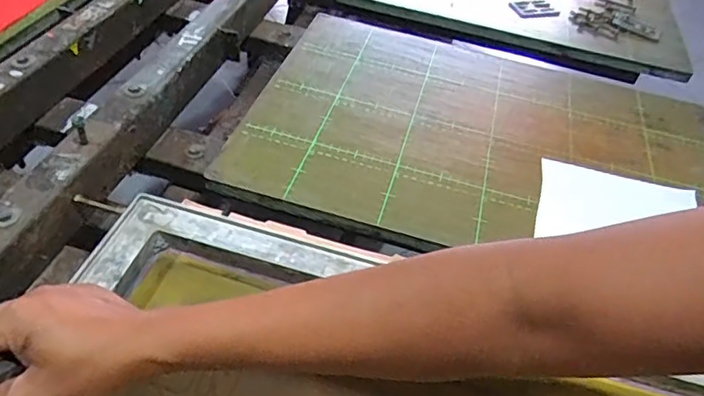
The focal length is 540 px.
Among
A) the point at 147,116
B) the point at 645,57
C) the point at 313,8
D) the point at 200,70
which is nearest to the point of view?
the point at 147,116

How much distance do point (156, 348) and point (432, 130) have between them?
17.09 inches

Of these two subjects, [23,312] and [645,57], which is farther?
[645,57]

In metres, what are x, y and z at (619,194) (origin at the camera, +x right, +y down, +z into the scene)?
(0.325, -0.004, 0.650)

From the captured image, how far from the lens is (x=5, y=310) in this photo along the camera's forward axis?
34.8 cm

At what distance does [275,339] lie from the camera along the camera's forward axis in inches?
13.55

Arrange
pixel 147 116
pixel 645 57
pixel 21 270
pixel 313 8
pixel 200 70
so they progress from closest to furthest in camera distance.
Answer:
pixel 21 270 → pixel 147 116 → pixel 200 70 → pixel 645 57 → pixel 313 8

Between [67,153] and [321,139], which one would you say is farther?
[321,139]

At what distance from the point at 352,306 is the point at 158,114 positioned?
0.382 metres

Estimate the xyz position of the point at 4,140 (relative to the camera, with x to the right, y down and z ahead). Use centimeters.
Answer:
(-39.2, -6.5, 62.2)

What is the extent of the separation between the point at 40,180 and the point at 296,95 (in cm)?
31.5

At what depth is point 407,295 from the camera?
1.087ft

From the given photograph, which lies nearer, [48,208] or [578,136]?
[48,208]

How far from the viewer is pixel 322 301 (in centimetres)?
34.9

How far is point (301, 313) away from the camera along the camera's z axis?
34.9 cm

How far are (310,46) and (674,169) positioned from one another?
50.9cm

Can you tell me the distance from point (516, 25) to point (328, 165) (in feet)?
1.617

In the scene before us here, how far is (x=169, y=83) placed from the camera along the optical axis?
62.4 centimetres

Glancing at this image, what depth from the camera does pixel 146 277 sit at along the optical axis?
47.9cm

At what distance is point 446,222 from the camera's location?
22.41 inches

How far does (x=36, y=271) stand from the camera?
478mm

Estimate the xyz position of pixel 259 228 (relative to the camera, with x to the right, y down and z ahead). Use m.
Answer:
(-0.086, 0.028, 0.508)

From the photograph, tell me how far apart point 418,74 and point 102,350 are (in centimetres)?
55.4
